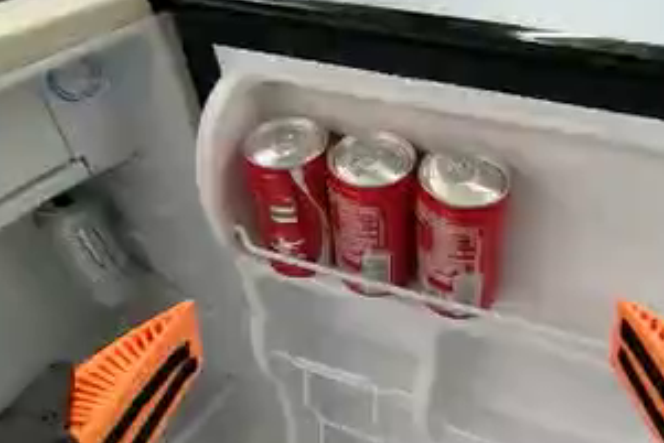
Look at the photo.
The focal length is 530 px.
Ignore everything else; how wide is the red metal can at pixel (371, 166), in millimeters? Answer in a sentence.

The width of the red metal can at pixel (371, 166) is 48 mm.

Need the red metal can at pixel (371, 166)'s length. Use millimeters. Answer in a sentence.

The longest side of the red metal can at pixel (371, 166) is approximately 95 mm.

